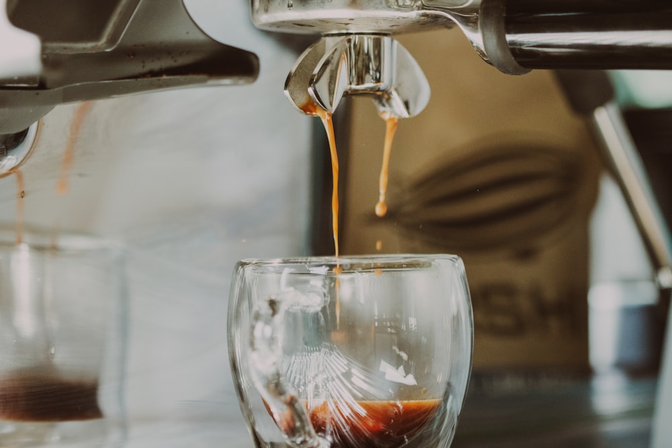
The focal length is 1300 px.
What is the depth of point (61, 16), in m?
0.368
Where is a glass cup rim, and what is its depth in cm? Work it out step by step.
Location: (355, 261)
Edges: (236, 265), (462, 261)
Size in the image = sqrt((462 - 236)^2 + (265 - 261)^2) = 226 px
True size ≈ 6.3 cm
Distance = focal length * true size / size in the image = 1300 * 6.3 / 226 = 36.2 cm
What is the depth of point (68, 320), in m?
0.397
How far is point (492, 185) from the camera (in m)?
0.503
